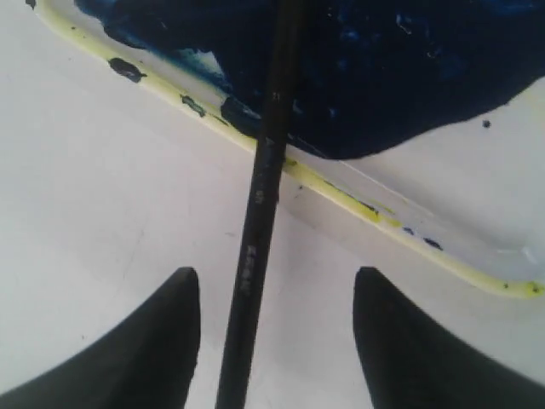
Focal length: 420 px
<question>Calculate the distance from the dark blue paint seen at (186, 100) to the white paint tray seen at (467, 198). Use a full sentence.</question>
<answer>A string stretched from the dark blue paint seen at (186, 100) to the white paint tray seen at (467, 198) would measure 12.4 centimeters.</answer>
